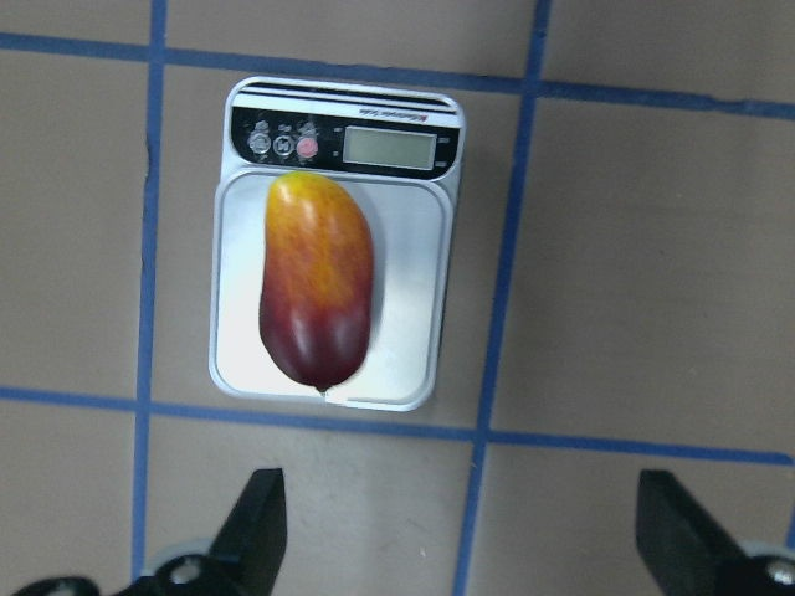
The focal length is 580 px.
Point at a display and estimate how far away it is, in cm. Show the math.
Pixel: (368, 145)
Endpoints: (345, 143), (434, 152)
Size in pixels = √((434 - 345)² + (152 - 143)²) = 89 px
Physical size ≈ 5.4 cm
Distance = focal length · physical size / size in pixels = 580 · 5.4 / 89 = 35.2 cm
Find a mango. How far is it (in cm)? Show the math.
Pixel: (316, 298)
Endpoints: (310, 386), (324, 176)
Size in pixels = √((324 - 310)² + (386 - 176)²) = 210 px
Physical size ≈ 11.3 cm
Distance = focal length · physical size / size in pixels = 580 · 11.3 / 210 = 31.2 cm
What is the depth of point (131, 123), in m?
0.375
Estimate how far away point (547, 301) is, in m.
0.401
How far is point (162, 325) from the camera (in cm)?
40.0
